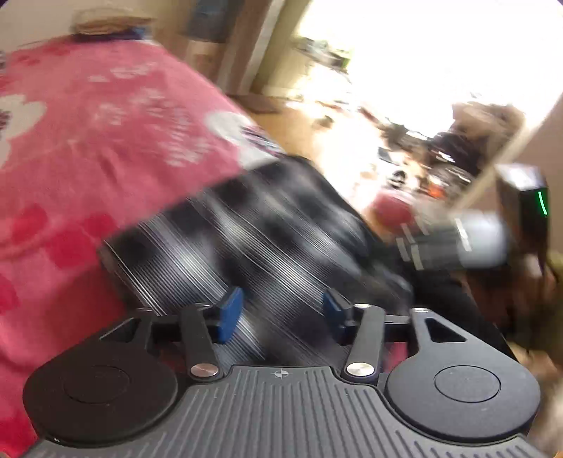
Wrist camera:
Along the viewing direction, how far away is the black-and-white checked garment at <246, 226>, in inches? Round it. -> The z-distance from the camera to the black-and-white checked garment at <246, 226> is 9 inches.
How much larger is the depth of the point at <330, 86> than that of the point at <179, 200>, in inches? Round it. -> Relative to the point at <179, 200>, the point at <330, 86> is further back by 71 inches.
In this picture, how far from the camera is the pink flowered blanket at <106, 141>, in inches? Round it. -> Judging by eye, the pink flowered blanket at <106, 141> is 10 inches from the camera.
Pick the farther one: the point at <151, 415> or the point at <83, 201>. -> Comparing the point at <151, 415> with the point at <83, 201>, the object at greater depth is the point at <83, 201>.
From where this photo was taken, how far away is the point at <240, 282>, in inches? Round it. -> The point at <240, 282> lies at roughly 8 inches from the camera.
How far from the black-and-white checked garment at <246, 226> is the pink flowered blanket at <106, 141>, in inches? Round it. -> The actual distance between the pink flowered blanket at <106, 141> and the black-and-white checked garment at <246, 226> is close to 8 inches.
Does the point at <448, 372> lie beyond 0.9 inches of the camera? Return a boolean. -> true
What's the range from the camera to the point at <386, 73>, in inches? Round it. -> The photo places the point at <386, 73> at a depth of 89 inches.
